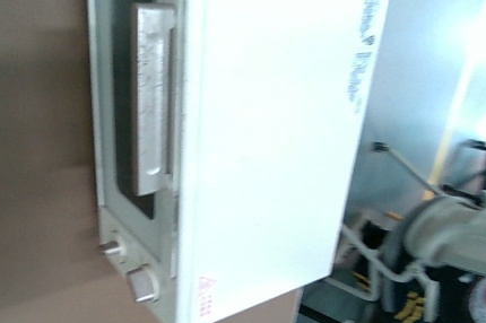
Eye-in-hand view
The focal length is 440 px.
<question>If the picture stays fixed, which way must the frame move to put the handle in the centre, left or right?
A) right B) left</question>
<answer>B)</answer>
<question>Pushing the handle from its left side in the image, would it travel toward the edge or the middle of the photo?
A) the middle B) the edge</question>
<answer>A)</answer>
